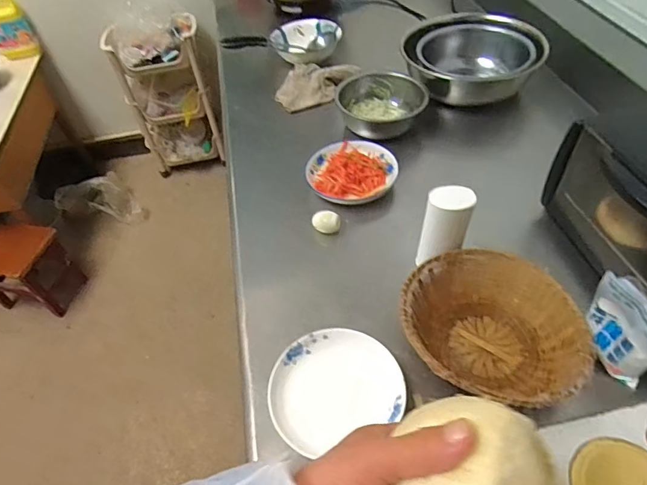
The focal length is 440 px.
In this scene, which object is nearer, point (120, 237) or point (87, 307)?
point (87, 307)

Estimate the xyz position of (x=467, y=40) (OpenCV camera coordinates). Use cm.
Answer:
(34.8, -48.8, 107.4)

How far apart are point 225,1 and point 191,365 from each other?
140.2 cm

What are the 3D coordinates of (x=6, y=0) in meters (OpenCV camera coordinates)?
(-1.234, -0.942, 1.701)

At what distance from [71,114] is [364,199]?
2.256 meters

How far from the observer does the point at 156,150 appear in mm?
2224

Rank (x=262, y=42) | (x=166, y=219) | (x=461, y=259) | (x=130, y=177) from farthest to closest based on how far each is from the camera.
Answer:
(x=130, y=177)
(x=166, y=219)
(x=262, y=42)
(x=461, y=259)

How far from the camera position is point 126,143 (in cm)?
225.3

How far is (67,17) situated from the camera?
2100mm

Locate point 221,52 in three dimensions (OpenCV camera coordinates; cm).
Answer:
(-29.9, -55.9, 129.0)

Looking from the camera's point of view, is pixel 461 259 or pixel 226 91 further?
pixel 226 91

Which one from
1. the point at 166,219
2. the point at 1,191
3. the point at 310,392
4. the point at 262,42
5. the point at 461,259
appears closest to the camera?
the point at 310,392

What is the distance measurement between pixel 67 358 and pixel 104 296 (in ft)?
0.929

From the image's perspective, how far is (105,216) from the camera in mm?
2013

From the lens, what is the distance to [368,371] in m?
0.635

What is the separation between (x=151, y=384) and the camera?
1.524 meters

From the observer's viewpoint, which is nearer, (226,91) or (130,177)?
(226,91)

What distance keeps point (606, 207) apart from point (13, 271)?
6.109 feet

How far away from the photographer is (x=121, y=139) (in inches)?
87.46

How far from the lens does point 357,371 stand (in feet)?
2.091

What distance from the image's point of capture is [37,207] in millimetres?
2016

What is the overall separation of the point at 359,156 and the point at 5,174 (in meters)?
1.402

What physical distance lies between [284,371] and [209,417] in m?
0.917
